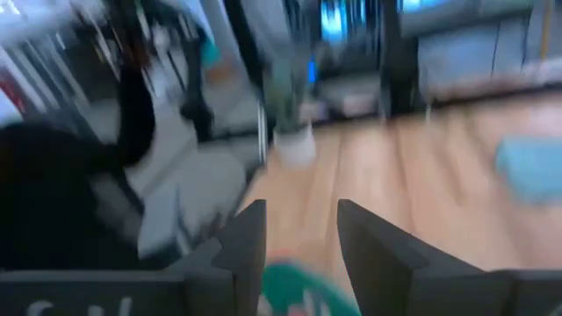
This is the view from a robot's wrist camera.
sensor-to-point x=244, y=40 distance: 72.0 cm
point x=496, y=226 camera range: 39.9 cm
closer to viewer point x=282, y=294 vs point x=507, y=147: point x=282, y=294
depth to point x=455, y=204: 45.1 cm
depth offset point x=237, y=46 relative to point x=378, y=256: 66.1 cm
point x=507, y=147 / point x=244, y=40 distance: 61.2 cm
